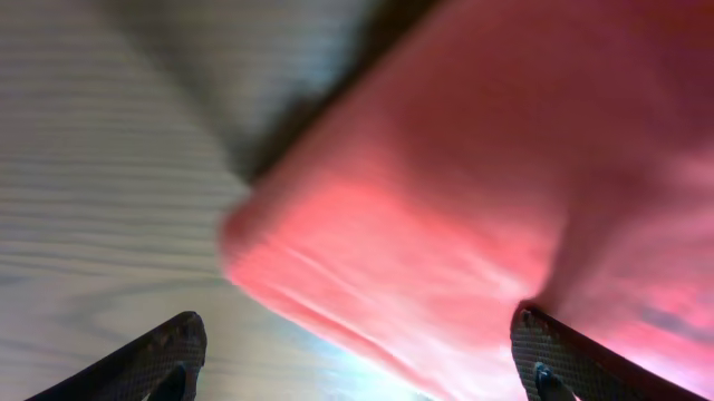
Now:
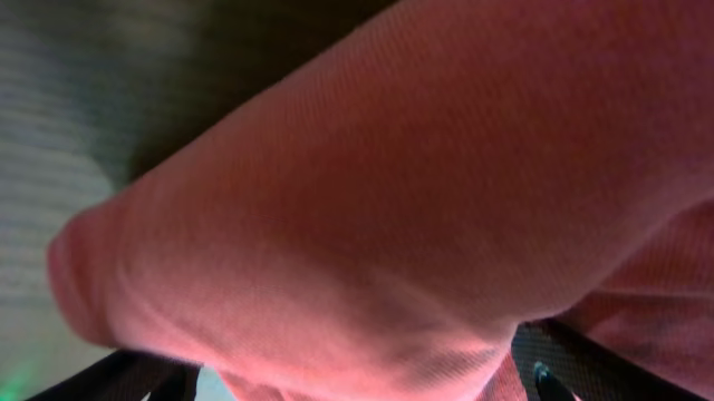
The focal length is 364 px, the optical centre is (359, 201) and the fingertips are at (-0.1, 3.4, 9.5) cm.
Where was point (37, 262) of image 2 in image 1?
[187, 249]
